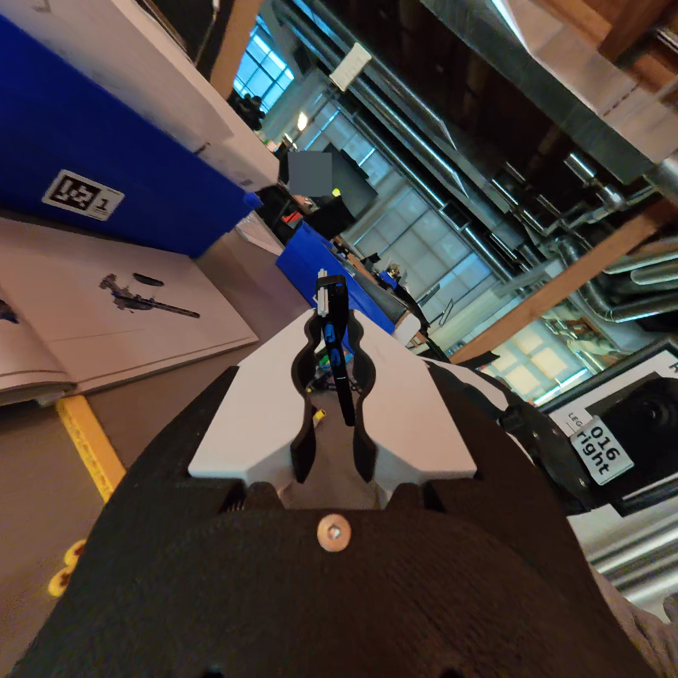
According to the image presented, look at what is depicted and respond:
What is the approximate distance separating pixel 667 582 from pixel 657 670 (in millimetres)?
2771

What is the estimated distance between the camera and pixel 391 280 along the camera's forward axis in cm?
258.3

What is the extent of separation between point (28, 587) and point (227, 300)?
268 mm

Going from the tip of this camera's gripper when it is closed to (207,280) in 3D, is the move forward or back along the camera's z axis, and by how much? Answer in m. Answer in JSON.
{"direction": "forward", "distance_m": 0.164}

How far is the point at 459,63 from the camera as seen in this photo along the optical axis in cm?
343.7

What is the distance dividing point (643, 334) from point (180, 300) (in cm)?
492.7

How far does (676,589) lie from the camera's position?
1.780 metres

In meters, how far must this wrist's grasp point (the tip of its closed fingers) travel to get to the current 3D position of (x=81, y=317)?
0.153

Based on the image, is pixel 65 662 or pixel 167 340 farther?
pixel 167 340

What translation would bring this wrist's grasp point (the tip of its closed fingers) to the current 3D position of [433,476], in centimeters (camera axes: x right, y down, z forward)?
(2.1, 4.5, -8.9)

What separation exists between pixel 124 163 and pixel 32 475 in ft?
0.651

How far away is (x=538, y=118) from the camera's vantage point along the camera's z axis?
122.98 inches

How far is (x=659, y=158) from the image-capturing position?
1879 mm

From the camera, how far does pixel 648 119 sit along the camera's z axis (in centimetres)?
188.7

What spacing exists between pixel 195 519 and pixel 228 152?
0.898 feet

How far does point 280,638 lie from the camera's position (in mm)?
39

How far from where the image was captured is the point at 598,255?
2.442 metres

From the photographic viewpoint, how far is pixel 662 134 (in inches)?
73.56

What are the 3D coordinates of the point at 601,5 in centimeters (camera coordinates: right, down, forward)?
(205.4, -261.3, 222.9)

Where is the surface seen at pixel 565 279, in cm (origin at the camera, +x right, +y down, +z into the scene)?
(201.1, -53.0, 252.1)

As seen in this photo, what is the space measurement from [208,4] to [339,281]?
421 mm

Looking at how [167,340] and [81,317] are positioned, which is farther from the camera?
[167,340]

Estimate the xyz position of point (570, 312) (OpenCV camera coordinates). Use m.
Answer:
(3.796, -0.437, 4.665)

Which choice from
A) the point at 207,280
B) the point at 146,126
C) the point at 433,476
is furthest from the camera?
the point at 207,280

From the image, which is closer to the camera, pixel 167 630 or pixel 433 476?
pixel 167 630

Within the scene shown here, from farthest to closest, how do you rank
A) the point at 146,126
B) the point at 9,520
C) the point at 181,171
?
1. the point at 181,171
2. the point at 146,126
3. the point at 9,520

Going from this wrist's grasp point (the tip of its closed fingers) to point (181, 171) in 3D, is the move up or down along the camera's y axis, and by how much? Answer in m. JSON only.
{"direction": "up", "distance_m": 0.119}
